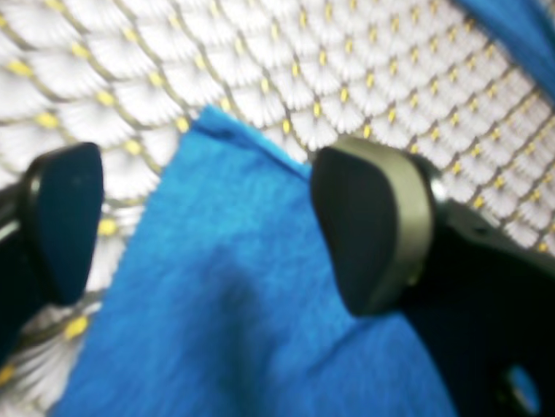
**From the camera, how far is pixel [52, 84]?
A. 33.7 centimetres B. 16.0 centimetres C. 71.0 centimetres D. 149.6 centimetres**
B

**From the camera's point of view, is the plain royal-blue long-sleeved knit T-shirt near [241, 320] more than 11 centimetres away?
A. No B. Yes**
B

**Tell me how far into the scene pixel [172, 400] sits, measured from the camera.
A. 28.5 centimetres B. 52.9 centimetres C. 8.3 centimetres D. 15.3 centimetres**
D

**I'd like to know the distance between pixel [522, 1] and the plain royal-blue long-sleeved knit T-shirt near [241, 320].
A. 123.8 centimetres B. 39.2 centimetres C. 69.7 centimetres**
B

**in the picture how much farther away pixel [295, 64] is than pixel [146, 166]
A. 9.1 centimetres B. 6.2 centimetres**
B

**Tell me: pixel [152, 353] or pixel [522, 1], which is nearer the camera?
A. pixel [152, 353] B. pixel [522, 1]**
A

